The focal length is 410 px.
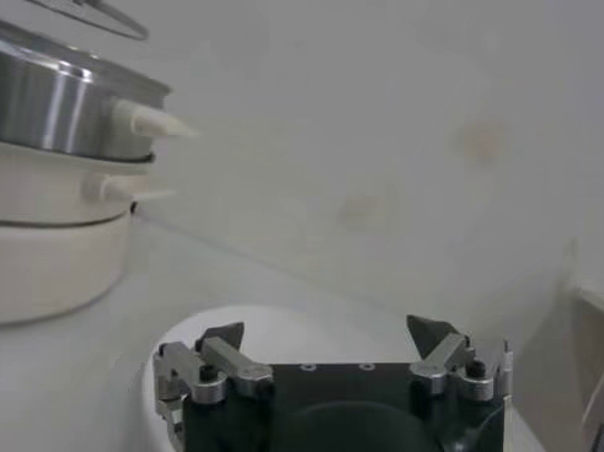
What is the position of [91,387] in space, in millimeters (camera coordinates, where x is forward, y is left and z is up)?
(299, 156, -120)

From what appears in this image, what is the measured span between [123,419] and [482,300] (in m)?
0.597

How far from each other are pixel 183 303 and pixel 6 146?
253mm

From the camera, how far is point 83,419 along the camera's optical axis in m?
0.269

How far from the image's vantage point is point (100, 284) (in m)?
0.397

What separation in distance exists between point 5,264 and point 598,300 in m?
0.747

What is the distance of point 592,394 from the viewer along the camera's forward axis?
536mm

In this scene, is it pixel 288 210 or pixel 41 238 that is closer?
pixel 41 238

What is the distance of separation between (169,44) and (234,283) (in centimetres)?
41.0

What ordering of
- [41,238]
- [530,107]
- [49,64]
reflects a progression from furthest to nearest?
1. [530,107]
2. [41,238]
3. [49,64]

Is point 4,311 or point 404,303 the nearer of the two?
point 4,311

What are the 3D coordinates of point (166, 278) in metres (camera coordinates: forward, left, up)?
(0.515, 0.171, -0.066)

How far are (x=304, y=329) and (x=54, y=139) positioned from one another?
0.312m

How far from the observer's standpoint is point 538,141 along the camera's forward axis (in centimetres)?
63.9

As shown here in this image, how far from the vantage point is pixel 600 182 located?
0.642 metres

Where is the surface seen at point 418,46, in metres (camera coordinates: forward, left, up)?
(0.628, -0.182, 0.279)

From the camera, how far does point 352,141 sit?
0.659 metres

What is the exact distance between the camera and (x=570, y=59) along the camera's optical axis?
24.25 inches

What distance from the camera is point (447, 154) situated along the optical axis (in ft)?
2.139

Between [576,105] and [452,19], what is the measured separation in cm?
23.8

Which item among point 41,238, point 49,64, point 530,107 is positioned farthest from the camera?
point 530,107

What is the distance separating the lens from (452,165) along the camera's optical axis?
654 millimetres
